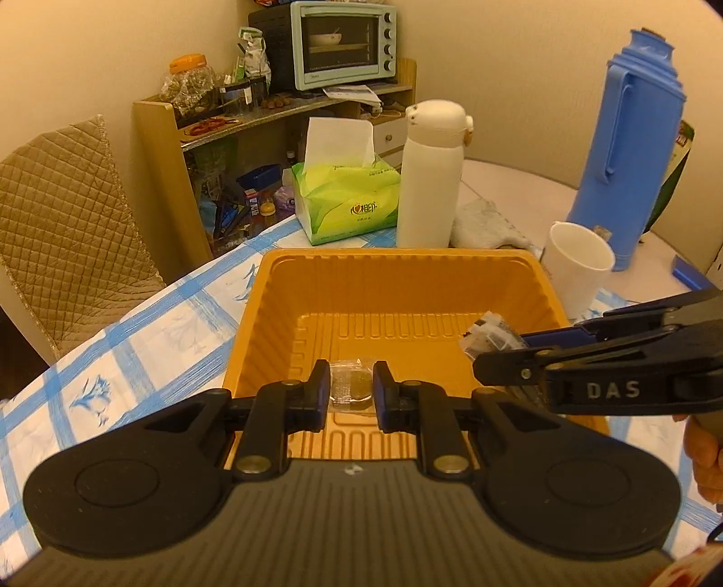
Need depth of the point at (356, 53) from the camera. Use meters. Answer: 0.956 meters from the camera.
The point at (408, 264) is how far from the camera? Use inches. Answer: About 12.4 inches from the camera.
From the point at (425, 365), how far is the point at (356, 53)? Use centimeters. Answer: Estimated: 109.2 centimeters.
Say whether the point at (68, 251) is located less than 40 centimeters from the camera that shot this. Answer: Nope
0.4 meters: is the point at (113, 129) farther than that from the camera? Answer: Yep
